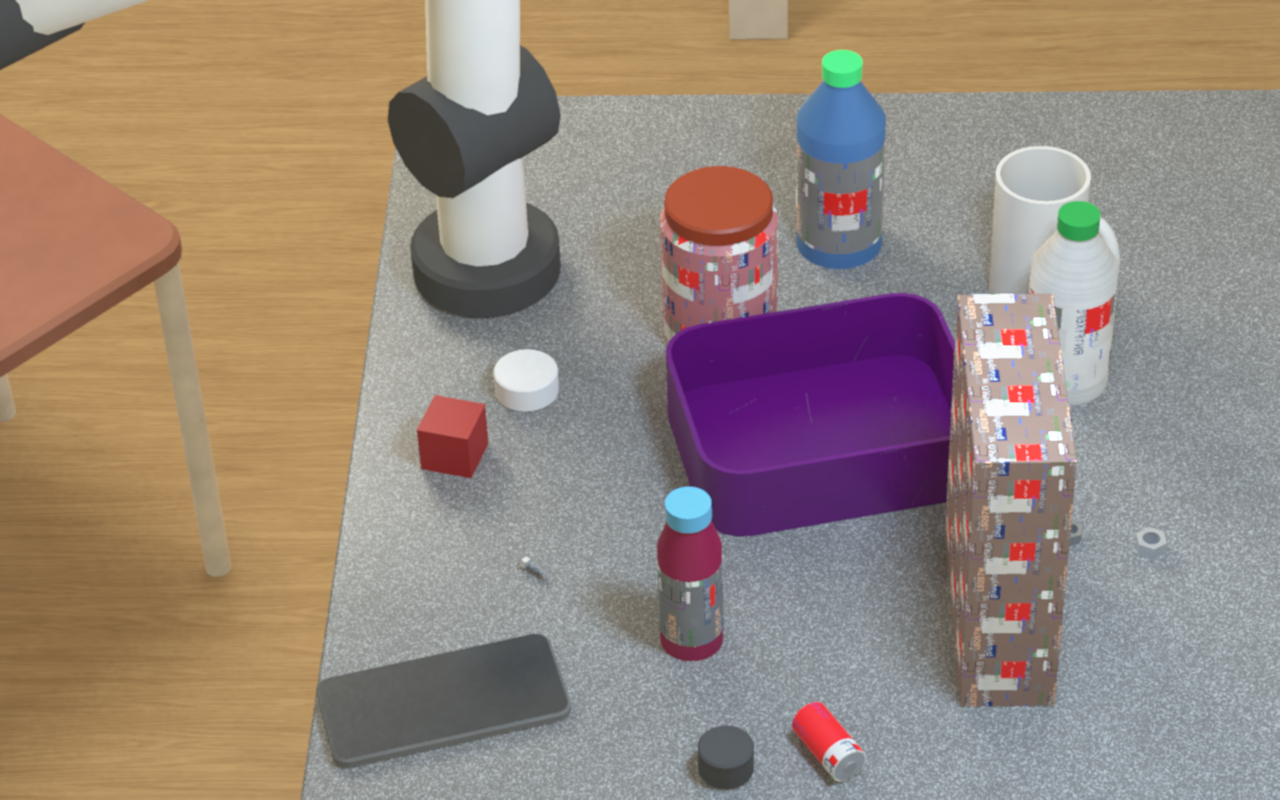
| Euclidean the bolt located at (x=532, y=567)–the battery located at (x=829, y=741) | 0.27 meters. |
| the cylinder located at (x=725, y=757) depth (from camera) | 1.92 meters. |
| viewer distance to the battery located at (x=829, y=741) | 1.92 meters. |
